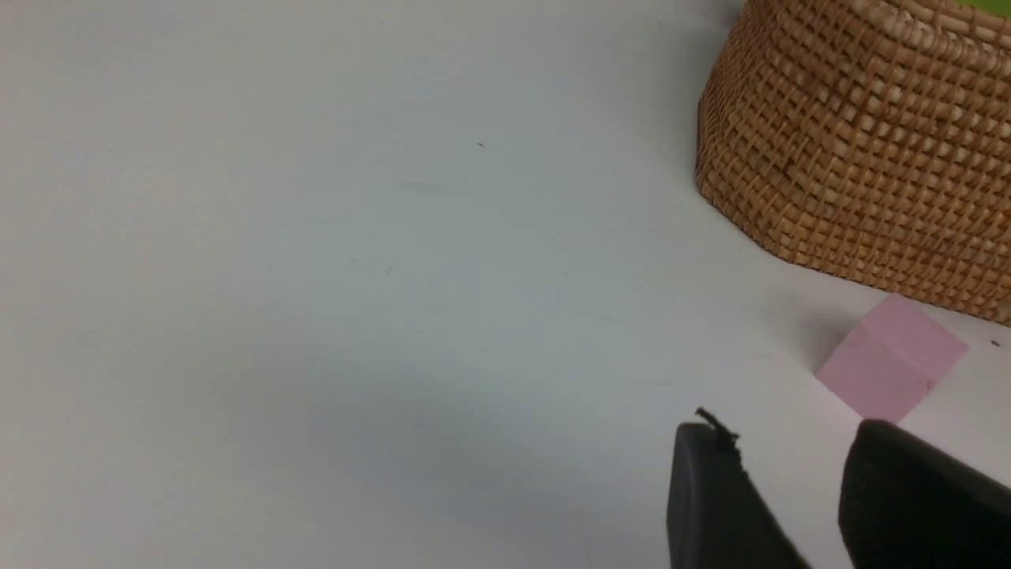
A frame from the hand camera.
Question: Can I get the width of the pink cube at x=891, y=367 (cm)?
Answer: Roughly 4.8 centimetres

